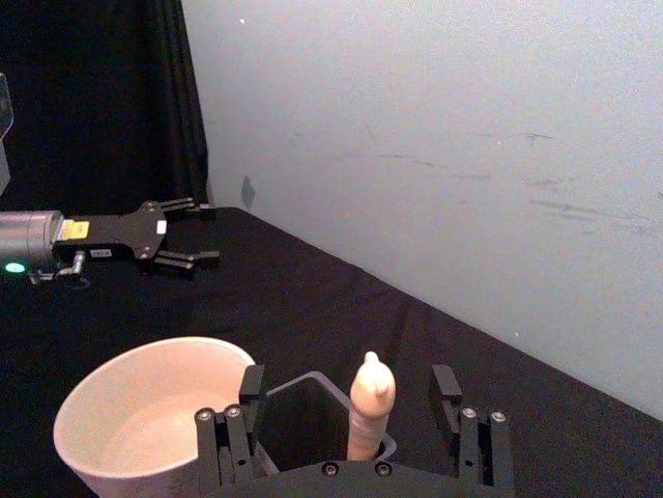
Of the spot at (424, 115) and the spot at (64, 166), which has the smaller depth?
Answer: the spot at (424, 115)
Tell me which of the spot at (613, 221) and the spot at (83, 78) is more distant from the lens.
Answer: the spot at (83, 78)
Can you measure the spot at (83, 78) to the spot at (424, 115)?
Answer: ~774 millimeters
Depth to the spot at (25, 242), please.
Answer: ~368 millimeters
Of the spot at (144, 48) and the spot at (361, 57), which is a longer way from the camera?
Answer: the spot at (144, 48)
Find the distance between the spot at (25, 242) and the spot at (64, 166).
Answer: ~622 millimeters
